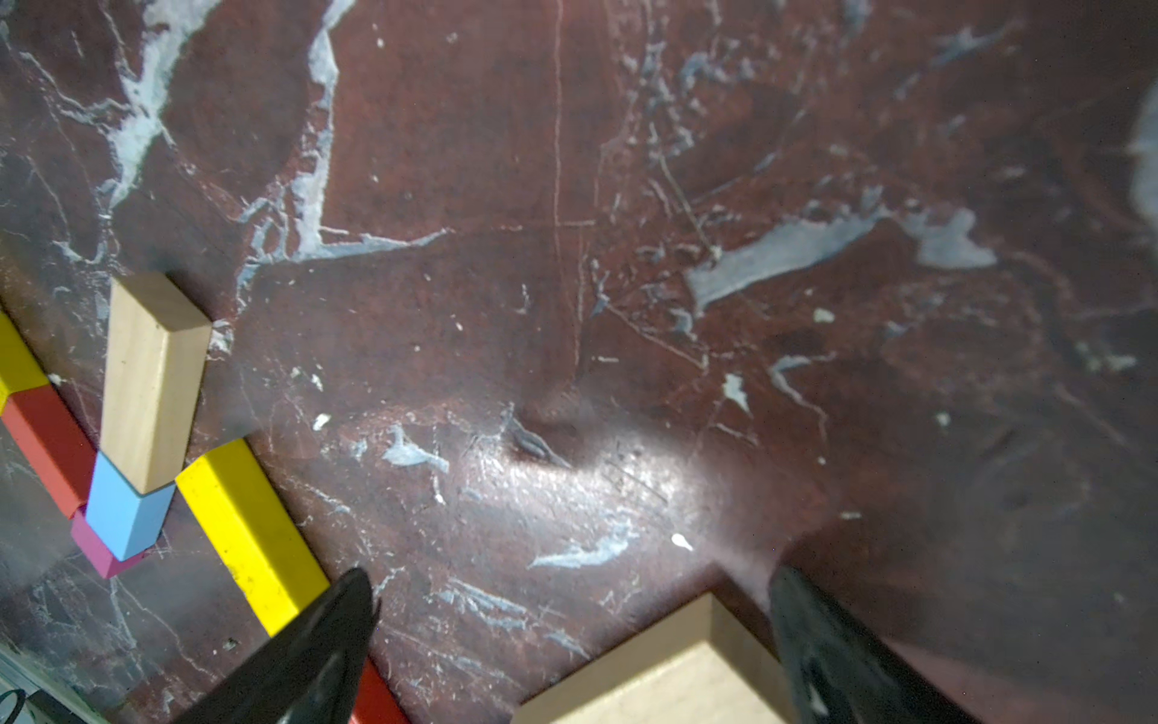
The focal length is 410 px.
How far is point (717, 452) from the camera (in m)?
0.094
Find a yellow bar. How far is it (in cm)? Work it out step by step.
Position in the image: (227, 489)
Endpoints: (220, 555), (288, 515)
Apparent size = sqrt((288 - 220)**2 + (555 - 515)**2) = 79 px
Actual size ~ 3.1 cm
Depth = focal length * actual size / apparent size = 410 * 3.1 / 79 = 16.1 cm
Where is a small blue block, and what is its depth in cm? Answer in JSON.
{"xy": [126, 516], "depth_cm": 18.6}
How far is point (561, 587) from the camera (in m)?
0.122
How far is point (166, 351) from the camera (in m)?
0.142
